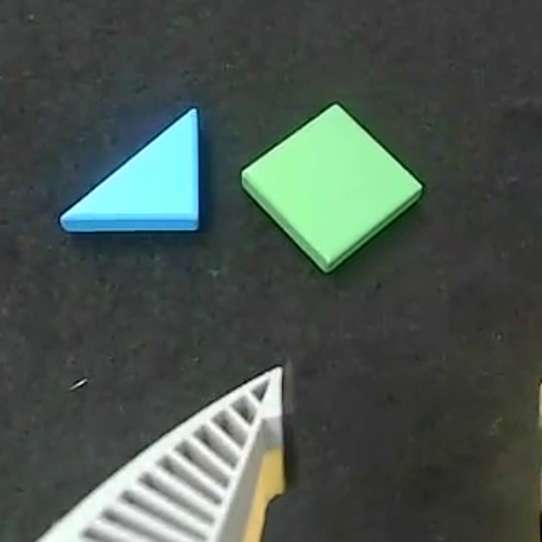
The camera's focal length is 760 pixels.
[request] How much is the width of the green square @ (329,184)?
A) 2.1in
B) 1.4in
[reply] B
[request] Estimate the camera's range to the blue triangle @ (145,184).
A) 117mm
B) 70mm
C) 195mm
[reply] C
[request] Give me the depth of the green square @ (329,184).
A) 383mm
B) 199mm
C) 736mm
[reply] B
